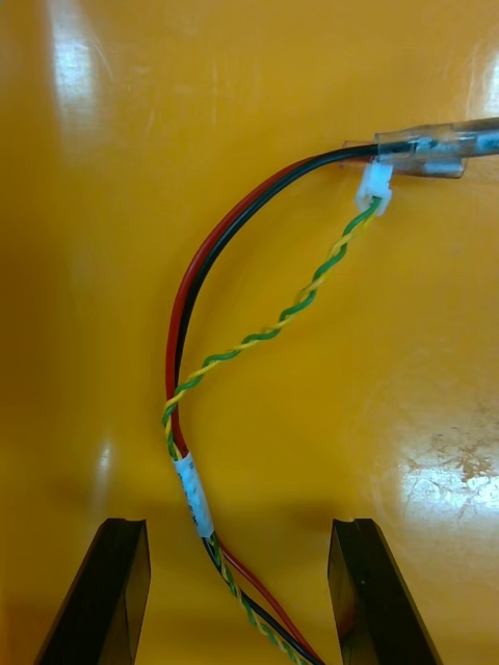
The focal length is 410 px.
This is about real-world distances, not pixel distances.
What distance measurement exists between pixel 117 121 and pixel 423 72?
58 millimetres

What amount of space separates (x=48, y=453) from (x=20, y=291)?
4.2cm

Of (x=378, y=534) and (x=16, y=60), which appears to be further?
(x=378, y=534)

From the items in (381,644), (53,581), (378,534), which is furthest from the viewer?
(53,581)

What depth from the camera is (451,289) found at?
8.7cm

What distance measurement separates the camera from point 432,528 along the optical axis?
0.11 metres

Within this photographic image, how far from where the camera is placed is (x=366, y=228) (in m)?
0.08

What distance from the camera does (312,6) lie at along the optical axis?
71 mm

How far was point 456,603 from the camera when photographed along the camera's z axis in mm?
116

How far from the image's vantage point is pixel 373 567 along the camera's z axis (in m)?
0.09

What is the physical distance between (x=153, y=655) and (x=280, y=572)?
52mm

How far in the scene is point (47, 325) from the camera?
0.09m

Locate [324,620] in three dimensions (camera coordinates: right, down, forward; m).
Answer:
(0.025, 0.085, 0.119)

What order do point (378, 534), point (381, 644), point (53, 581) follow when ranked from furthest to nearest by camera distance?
point (53, 581)
point (378, 534)
point (381, 644)

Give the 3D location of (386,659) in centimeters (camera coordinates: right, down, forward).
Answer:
(2.4, 5.5, 6.8)

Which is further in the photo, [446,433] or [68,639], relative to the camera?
[446,433]

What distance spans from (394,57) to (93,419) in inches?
3.88

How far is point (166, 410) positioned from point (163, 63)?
0.231 ft

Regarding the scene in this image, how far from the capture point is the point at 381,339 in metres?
0.09

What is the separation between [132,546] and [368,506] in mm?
59

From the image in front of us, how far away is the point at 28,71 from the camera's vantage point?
7.5cm

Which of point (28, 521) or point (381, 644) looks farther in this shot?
point (28, 521)

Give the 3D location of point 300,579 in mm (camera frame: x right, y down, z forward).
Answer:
(17, 70, 114)
